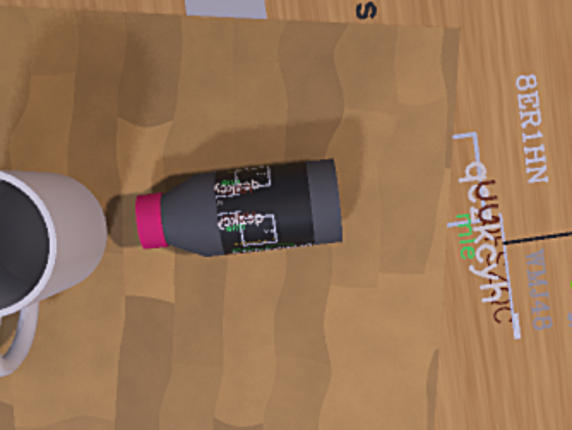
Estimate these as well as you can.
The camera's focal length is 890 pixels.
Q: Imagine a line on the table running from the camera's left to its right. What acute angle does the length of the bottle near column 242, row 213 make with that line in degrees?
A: 6°.
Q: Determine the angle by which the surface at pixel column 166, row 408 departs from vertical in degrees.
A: 90°.
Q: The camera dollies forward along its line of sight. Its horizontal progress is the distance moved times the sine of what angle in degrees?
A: 2°.
